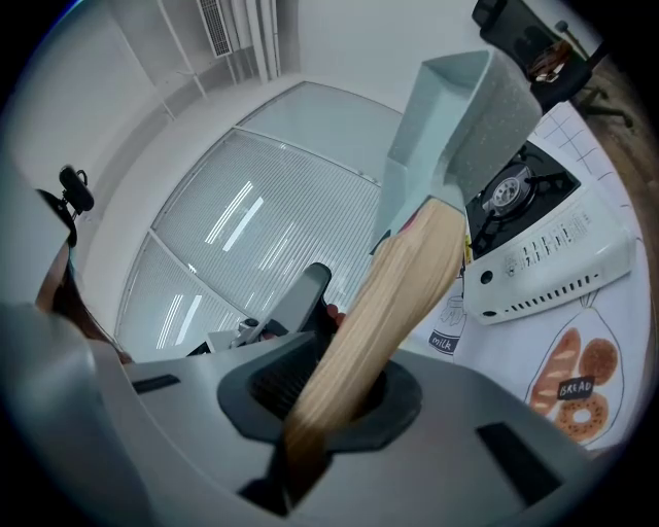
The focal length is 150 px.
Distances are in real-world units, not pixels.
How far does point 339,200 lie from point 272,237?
445 mm

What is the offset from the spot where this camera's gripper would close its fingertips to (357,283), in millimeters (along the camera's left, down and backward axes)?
(-159, 69, -707)

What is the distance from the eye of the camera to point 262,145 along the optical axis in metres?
0.962

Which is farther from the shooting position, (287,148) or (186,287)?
(287,148)

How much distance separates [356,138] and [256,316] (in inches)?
54.41

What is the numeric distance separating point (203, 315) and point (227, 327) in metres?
0.171

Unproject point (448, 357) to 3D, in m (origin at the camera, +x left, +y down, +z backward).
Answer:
(-0.254, 0.207, -0.252)

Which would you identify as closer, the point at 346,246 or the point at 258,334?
the point at 258,334

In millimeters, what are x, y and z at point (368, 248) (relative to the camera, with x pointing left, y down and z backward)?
(-216, -66, -848)

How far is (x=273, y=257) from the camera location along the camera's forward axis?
32.10 inches

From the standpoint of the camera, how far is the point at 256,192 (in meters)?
0.882

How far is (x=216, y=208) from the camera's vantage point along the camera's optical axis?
0.852 metres

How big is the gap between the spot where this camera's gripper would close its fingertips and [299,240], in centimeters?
76.7

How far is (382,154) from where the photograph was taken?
0.985m

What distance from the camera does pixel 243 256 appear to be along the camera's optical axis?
2.646 ft

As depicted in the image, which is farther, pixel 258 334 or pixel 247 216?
pixel 247 216

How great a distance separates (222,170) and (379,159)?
1.132 m

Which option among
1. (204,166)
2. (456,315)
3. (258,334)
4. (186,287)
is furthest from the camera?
(204,166)

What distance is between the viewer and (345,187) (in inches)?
35.97

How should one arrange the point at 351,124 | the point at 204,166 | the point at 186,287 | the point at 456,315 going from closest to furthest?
the point at 456,315
the point at 186,287
the point at 204,166
the point at 351,124

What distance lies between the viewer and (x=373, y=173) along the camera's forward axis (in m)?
0.943

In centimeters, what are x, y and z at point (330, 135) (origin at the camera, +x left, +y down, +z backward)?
(-0.7, -94.4, -99.1)

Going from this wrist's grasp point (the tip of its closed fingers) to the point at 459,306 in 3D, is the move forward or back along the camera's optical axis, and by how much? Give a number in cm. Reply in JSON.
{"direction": "forward", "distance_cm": 18.2}

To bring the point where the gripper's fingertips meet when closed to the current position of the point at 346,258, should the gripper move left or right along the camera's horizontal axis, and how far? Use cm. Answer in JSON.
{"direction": "right", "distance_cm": 10.0}

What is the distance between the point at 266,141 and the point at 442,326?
1.458m

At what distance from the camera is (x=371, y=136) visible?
3.342 feet

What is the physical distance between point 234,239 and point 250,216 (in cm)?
16.4
